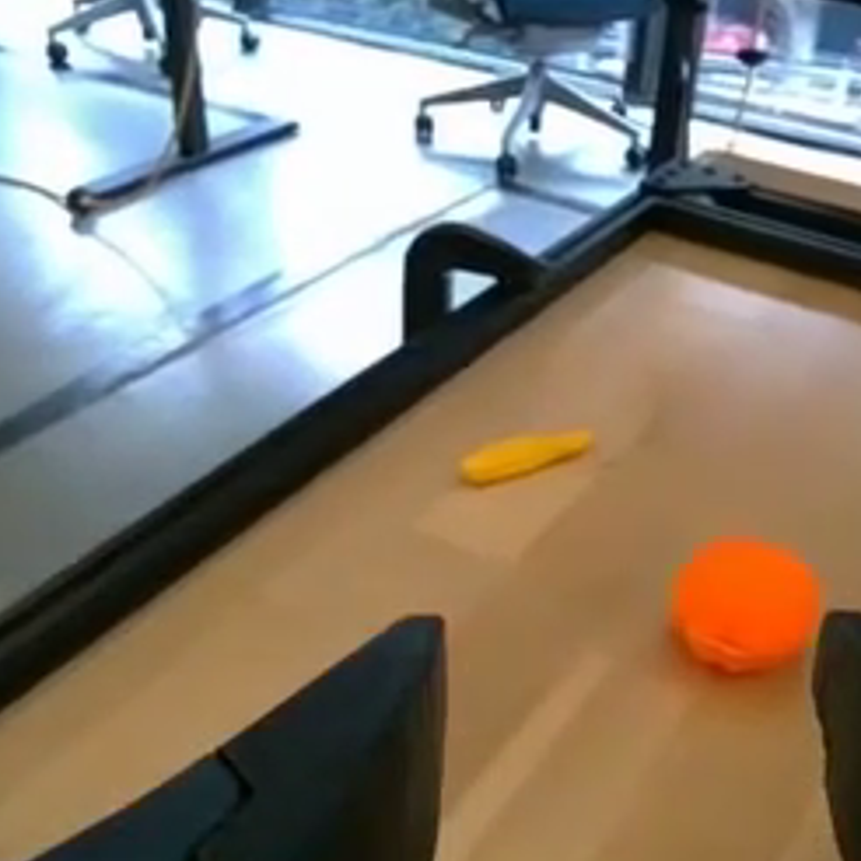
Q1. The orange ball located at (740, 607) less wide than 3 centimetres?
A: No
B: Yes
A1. A: No

